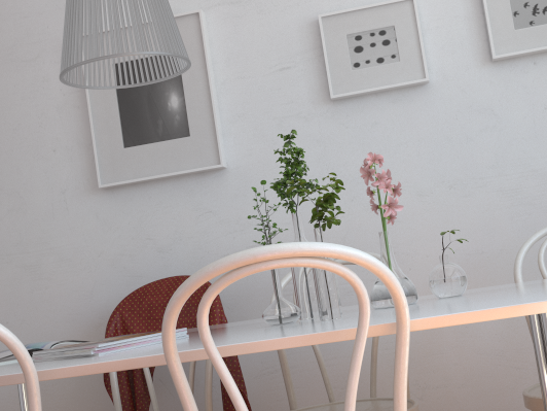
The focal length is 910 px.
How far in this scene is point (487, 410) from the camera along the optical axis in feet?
9.18

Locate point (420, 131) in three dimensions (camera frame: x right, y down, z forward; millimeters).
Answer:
(462, -234, 2882)

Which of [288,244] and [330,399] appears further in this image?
[330,399]

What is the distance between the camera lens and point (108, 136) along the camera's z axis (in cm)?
302

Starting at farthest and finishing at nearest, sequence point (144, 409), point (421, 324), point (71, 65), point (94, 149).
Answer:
point (94, 149) → point (144, 409) → point (71, 65) → point (421, 324)

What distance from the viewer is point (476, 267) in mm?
2827

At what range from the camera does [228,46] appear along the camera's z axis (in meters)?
3.01

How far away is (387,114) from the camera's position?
2.90 metres

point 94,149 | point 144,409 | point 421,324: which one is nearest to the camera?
point 421,324

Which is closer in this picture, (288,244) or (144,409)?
(288,244)

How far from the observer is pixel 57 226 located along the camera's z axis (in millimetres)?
3087

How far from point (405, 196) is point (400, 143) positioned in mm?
167

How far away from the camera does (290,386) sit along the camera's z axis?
248 cm

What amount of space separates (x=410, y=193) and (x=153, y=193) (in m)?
0.85

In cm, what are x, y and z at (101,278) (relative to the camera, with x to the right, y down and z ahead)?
(-58, 24, 305)

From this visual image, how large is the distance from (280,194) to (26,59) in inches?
58.9

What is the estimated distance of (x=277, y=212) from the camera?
295cm

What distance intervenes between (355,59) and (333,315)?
1.30m

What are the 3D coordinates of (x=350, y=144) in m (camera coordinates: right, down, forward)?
(0.25, -0.19, 2.92)

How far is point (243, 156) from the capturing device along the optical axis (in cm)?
298

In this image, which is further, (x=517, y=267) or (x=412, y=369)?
(x=412, y=369)

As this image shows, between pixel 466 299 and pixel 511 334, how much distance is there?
1.01m

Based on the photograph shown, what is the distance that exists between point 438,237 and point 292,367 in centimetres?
62
